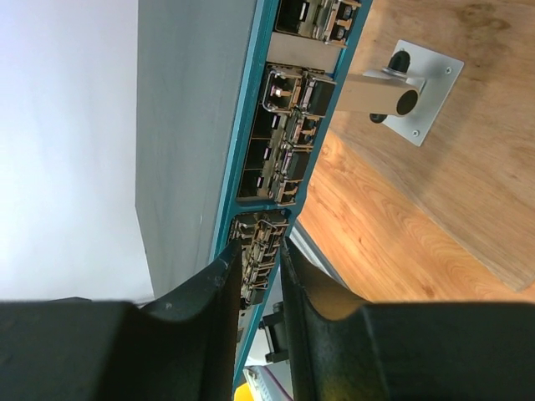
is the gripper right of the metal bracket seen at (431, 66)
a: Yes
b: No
b
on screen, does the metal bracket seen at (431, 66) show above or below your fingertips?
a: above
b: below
a
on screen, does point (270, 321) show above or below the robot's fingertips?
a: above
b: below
b
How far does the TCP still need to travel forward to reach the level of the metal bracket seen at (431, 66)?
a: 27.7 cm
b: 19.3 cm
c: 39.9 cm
a
